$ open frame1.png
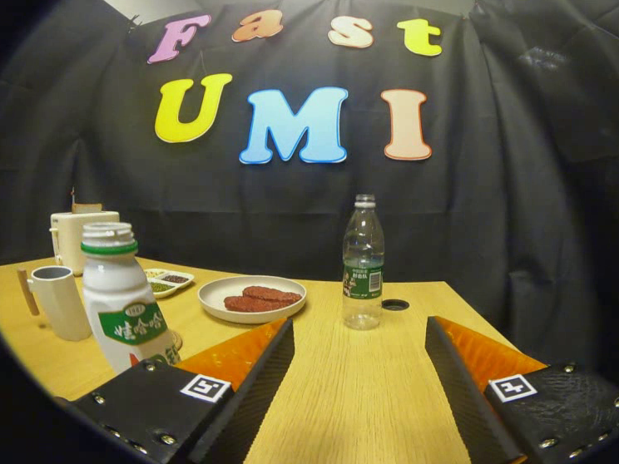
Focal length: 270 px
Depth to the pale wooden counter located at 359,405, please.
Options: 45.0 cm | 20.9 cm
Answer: 20.9 cm
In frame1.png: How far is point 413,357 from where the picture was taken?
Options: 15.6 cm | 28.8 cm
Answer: 28.8 cm
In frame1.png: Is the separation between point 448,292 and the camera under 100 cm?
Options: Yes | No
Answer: Yes
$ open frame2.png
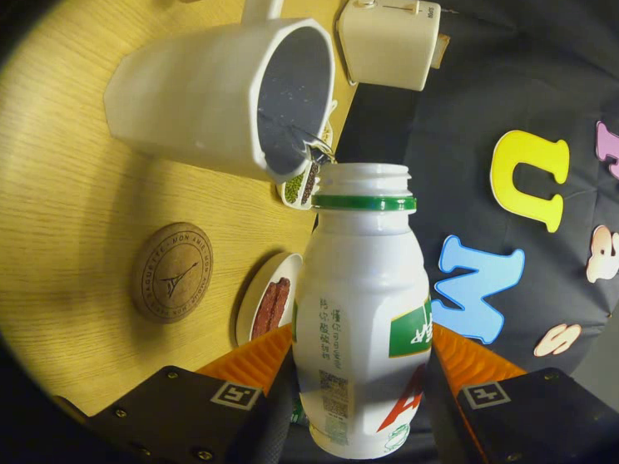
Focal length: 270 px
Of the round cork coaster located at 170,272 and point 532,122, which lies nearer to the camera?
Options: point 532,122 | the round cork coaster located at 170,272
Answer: the round cork coaster located at 170,272
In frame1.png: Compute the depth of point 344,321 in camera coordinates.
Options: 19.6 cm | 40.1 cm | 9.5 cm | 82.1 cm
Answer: 40.1 cm
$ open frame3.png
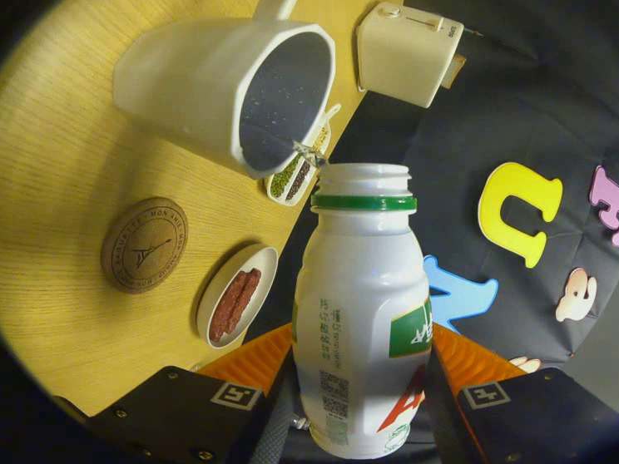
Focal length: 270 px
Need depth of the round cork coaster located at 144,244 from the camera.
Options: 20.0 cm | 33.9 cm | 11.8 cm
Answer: 20.0 cm
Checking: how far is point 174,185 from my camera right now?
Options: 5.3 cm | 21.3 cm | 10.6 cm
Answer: 21.3 cm
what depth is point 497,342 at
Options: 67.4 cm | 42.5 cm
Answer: 67.4 cm
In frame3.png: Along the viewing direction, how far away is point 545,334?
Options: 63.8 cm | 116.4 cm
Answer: 63.8 cm
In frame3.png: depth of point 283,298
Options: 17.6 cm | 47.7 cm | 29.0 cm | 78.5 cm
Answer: 78.5 cm
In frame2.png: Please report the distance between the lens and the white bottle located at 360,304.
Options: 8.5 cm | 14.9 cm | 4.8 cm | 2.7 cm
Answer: 8.5 cm
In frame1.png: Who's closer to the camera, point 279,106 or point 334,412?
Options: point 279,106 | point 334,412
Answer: point 334,412
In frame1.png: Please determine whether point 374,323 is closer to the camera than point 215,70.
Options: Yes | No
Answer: Yes
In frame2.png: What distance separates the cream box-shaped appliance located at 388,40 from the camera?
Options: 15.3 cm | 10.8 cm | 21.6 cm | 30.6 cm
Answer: 30.6 cm
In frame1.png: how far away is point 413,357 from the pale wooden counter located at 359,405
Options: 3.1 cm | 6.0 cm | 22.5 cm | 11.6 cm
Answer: 11.6 cm
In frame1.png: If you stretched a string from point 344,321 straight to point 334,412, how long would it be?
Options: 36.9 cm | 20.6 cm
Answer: 20.6 cm
